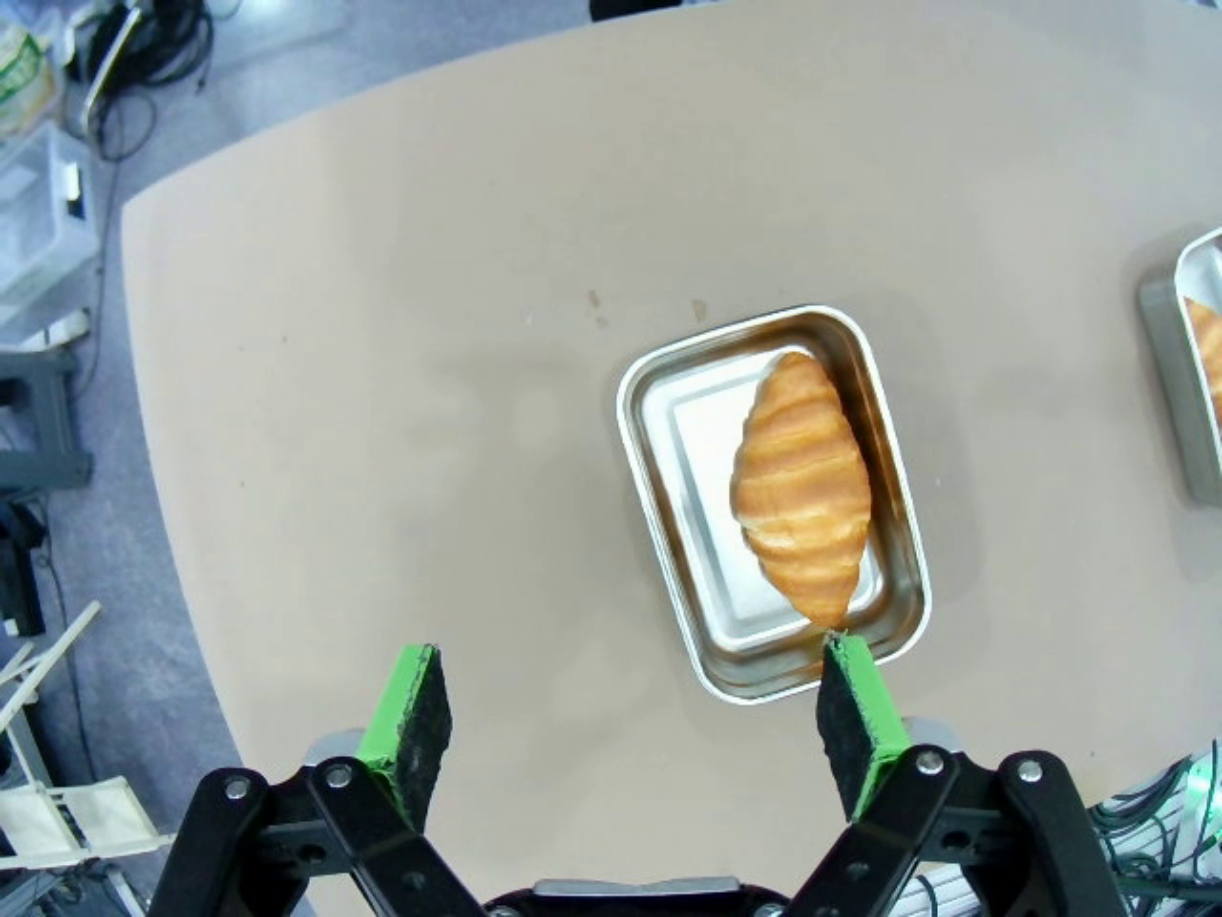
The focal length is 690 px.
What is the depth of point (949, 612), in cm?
37.6
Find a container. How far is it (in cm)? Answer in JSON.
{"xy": [684, 400], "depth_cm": 36.9}
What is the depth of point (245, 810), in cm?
8.3
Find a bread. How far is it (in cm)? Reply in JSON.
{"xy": [799, 488], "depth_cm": 33.1}
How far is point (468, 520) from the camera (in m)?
0.39
